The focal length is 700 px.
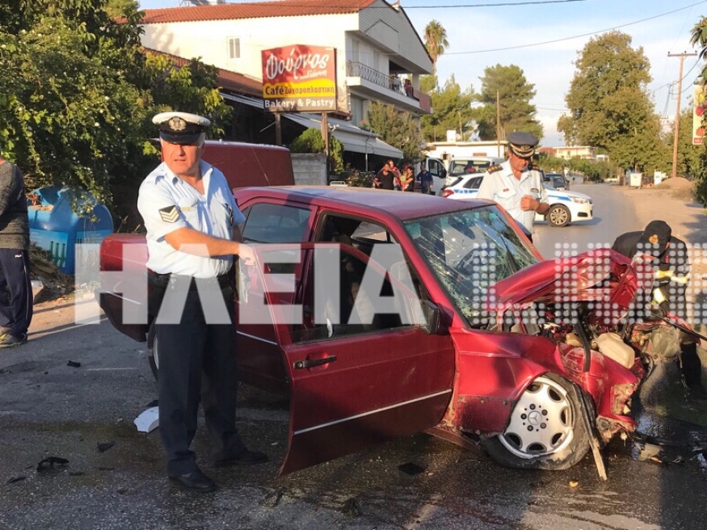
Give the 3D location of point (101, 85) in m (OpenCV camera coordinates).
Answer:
(-3.64, -2.60, 10.31)

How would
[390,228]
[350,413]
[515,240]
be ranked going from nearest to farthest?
[350,413] → [390,228] → [515,240]

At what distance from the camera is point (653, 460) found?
158 inches

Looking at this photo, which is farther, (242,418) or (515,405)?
(242,418)

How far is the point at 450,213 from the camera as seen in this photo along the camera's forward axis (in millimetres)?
4451

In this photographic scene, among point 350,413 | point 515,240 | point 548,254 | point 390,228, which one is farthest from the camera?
point 548,254

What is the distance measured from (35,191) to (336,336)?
25.7 ft

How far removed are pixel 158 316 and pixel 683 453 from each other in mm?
3177

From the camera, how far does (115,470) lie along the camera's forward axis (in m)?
3.99

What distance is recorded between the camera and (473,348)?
3734mm

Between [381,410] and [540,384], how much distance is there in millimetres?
905

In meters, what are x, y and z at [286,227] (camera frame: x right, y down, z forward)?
(-0.45, -0.25, 4.70)

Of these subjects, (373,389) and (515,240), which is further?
(515,240)

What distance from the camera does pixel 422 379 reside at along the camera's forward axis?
366cm

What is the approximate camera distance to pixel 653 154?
53.7 metres

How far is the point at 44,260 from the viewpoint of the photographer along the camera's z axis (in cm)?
946

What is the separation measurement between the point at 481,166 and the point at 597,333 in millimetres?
26830

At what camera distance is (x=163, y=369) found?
363 centimetres

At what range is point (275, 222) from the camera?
480cm

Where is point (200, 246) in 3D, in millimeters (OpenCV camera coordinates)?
(-740, -88, 3439)

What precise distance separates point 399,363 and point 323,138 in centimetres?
1844

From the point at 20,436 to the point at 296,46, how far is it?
19.2 metres

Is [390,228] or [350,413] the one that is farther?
[390,228]
